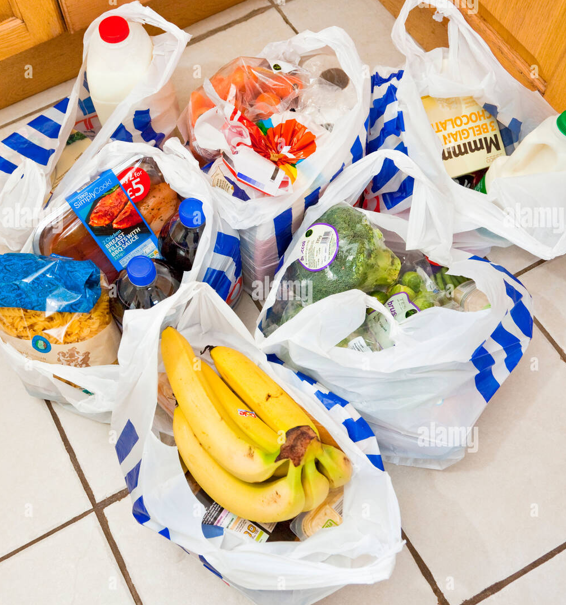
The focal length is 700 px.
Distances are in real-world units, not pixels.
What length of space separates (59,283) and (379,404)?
1.53 feet

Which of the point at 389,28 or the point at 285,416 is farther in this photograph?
the point at 389,28

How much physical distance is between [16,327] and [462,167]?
2.43 feet

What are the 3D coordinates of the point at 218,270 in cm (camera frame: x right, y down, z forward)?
(-10, -5, 103)

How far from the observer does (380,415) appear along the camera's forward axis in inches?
39.2

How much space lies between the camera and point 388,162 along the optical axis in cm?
113

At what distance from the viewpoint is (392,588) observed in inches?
39.5

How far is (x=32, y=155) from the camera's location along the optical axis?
1168 mm

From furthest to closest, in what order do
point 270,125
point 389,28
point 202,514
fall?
point 389,28
point 270,125
point 202,514

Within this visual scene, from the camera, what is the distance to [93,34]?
1075 millimetres

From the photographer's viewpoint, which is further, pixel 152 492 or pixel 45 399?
pixel 45 399

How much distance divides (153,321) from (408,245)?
0.39 meters

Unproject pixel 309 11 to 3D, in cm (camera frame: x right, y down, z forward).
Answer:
(5, -60, 145)

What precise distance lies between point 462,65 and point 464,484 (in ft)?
2.22

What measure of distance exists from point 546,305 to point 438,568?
483 millimetres

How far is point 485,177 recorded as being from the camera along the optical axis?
115 centimetres

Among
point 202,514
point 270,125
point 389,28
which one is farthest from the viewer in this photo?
point 389,28

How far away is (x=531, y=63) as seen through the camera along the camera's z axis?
3.70 ft

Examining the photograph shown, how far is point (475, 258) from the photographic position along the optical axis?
1039 millimetres

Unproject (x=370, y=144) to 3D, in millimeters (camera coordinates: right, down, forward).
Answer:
(153, -276, 1226)

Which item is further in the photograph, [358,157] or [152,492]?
[358,157]

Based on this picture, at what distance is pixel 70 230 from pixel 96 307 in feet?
0.50

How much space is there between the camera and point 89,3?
3.89 feet
